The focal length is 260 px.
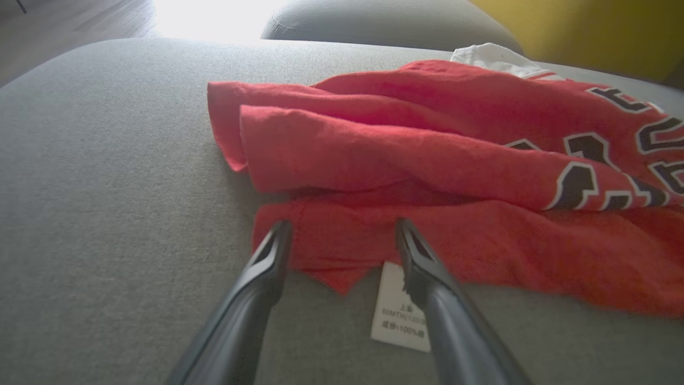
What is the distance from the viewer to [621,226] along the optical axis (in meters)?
0.127

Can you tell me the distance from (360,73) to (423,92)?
0.042 metres

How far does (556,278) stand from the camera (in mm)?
116

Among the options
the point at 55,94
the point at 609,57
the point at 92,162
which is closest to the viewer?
the point at 92,162

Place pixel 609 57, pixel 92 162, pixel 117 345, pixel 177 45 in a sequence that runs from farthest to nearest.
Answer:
pixel 609 57 > pixel 177 45 > pixel 92 162 > pixel 117 345

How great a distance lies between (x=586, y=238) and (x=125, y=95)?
31.1 cm

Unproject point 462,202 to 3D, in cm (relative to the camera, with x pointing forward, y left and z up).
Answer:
(12.3, -5.8, -0.9)

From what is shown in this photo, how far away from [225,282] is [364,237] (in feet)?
0.204

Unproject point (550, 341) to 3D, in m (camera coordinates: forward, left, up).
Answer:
(0.109, -0.092, -0.069)

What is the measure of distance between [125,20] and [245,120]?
6.066ft

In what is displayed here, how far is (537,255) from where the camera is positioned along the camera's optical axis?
0.115m

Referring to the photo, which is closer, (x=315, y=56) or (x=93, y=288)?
(x=93, y=288)

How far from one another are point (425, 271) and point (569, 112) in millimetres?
153

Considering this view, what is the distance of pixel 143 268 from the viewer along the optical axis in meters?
0.111

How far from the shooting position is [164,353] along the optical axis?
0.306ft

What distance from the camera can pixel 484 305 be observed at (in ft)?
0.370

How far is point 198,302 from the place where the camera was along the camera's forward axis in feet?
0.344

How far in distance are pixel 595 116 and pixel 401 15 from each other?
472 millimetres

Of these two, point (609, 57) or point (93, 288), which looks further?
point (609, 57)

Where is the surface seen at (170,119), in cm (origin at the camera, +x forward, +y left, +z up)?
(18.0, 11.8, 4.5)

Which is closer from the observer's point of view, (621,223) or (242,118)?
(242,118)

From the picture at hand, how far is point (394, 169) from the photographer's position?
11.2 cm

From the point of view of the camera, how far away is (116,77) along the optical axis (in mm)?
225
